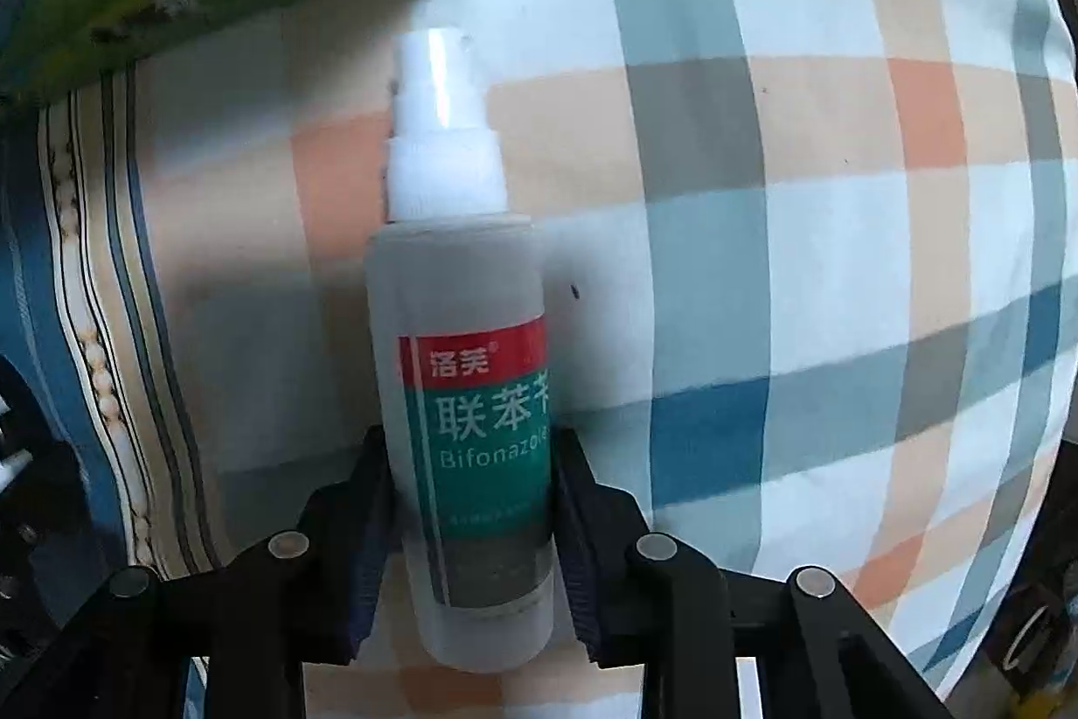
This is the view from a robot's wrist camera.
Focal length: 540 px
[request] Measure the width of the white spray bottle from the image. (Unit: cm)
[reply] 2.9
[request] the depth at the white spray bottle in cm?
[reply] 8.2
